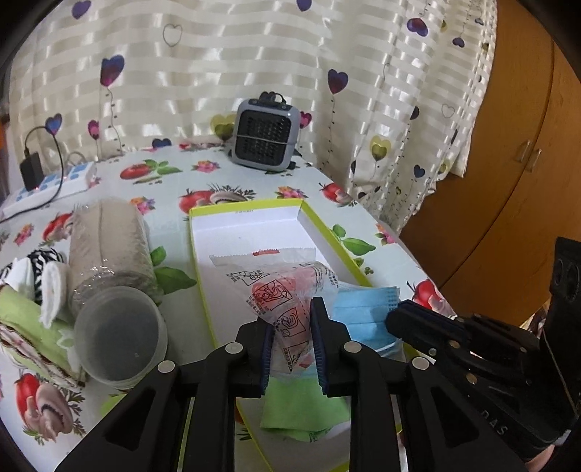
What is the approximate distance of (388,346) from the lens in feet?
0.455

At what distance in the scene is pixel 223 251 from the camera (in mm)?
240

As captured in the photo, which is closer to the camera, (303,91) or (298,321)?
(298,321)

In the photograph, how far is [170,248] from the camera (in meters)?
0.230

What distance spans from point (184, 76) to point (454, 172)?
3.078 feet

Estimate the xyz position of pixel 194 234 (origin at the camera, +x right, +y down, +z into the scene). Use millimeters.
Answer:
(-111, -14, 245)

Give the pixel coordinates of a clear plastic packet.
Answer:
[280,287]

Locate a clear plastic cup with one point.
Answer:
(119,333)

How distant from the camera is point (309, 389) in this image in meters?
0.135

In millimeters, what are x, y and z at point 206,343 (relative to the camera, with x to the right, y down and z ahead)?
(-70, 82, 168)

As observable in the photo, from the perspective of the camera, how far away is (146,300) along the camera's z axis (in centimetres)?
12.1

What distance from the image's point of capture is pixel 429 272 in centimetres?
86.5

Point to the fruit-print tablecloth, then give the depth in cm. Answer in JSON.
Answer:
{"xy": [163, 174], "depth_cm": 34.1}

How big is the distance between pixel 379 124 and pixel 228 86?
402 millimetres

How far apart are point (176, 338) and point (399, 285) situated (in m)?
0.266

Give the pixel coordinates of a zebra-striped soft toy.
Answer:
(39,265)

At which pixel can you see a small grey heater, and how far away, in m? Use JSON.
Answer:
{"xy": [266, 138], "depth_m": 0.366}

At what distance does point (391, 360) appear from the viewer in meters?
0.072

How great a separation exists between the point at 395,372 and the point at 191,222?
24.2cm

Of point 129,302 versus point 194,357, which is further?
point 194,357

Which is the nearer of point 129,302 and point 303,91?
point 129,302

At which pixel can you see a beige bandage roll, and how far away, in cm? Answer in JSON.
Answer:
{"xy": [109, 243], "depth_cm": 13.8}

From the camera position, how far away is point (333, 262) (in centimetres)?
25.7
